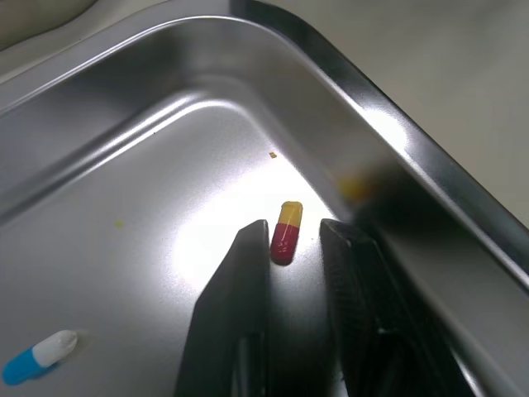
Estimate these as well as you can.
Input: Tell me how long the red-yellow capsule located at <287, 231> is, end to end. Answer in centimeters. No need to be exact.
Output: 2cm
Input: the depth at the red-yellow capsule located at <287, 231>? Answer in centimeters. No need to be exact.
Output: 10cm
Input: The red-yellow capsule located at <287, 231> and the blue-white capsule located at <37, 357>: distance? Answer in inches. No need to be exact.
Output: 3in
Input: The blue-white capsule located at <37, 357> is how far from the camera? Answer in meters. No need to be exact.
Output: 0.09m
